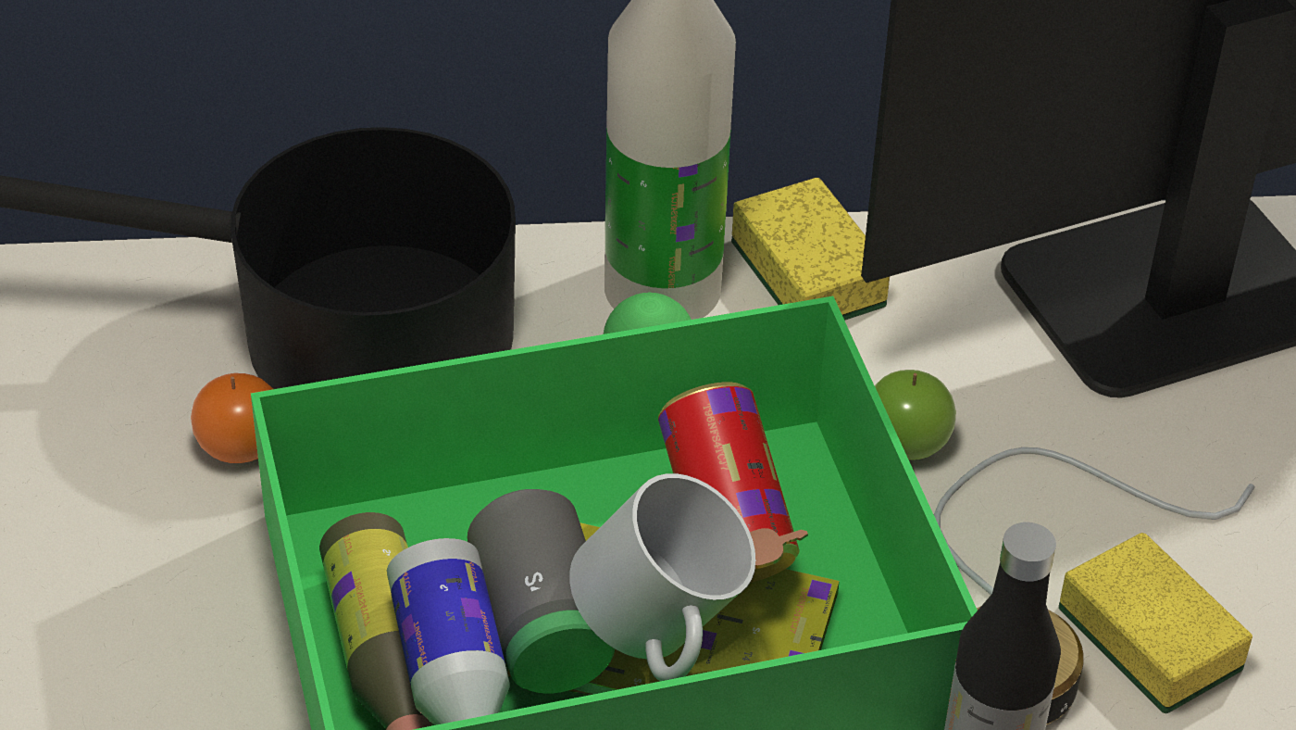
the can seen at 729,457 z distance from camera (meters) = 1.72
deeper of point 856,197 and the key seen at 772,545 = point 856,197
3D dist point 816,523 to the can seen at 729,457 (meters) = 0.12
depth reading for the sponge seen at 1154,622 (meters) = 1.71
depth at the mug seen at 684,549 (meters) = 1.69
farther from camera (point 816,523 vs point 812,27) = point 812,27
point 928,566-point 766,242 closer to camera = point 928,566
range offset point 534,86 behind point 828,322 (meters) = 0.47
